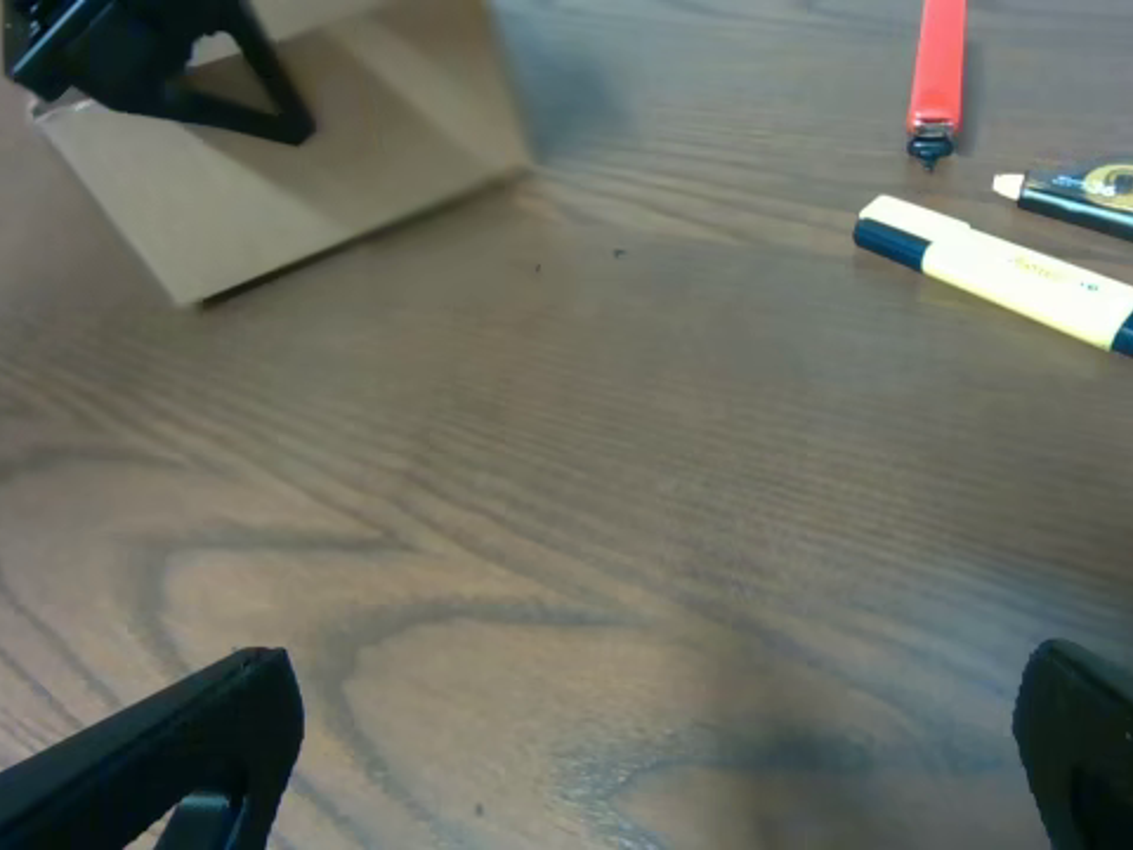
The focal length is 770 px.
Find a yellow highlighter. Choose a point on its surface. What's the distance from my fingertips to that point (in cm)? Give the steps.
Where the fingertips would meet: pixel (647, 703), depth ≈ 9.5 cm
Yellow highlighter: pixel (1089, 305), depth ≈ 26.6 cm
Forward = object depth − fingertip depth = 26.6 − 9.5 = 17.1 cm
Right of the fingertips ≈ 15.4 cm
Down from the fingertips ≈ -7.5 cm
Straight-line distance = √(forward² + right² + down²) = √(17.1² + 15.4² + (-7.5)²) = 24.2 cm
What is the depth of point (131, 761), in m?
0.07
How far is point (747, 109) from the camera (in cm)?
41.4
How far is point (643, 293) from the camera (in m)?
0.33
